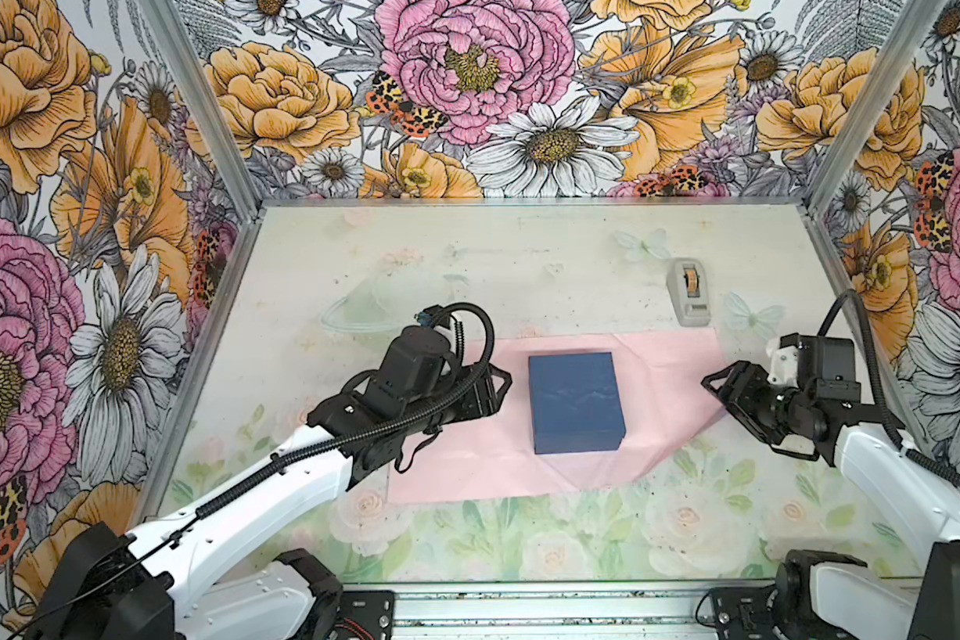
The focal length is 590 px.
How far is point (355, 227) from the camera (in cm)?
121.3
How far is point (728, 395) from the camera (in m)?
0.811
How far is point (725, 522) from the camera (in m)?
0.837
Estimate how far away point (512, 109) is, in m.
1.117
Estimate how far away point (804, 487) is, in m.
0.865
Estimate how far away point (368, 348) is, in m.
1.021
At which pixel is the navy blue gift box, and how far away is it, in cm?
(577, 404), 87.8 cm
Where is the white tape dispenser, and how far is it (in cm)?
(688, 278), 105.6 cm
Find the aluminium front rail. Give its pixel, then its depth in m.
(433, 626), 0.764 m
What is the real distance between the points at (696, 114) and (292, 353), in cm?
85.4
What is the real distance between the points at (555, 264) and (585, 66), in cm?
36.9
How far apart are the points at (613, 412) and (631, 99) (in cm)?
57.2
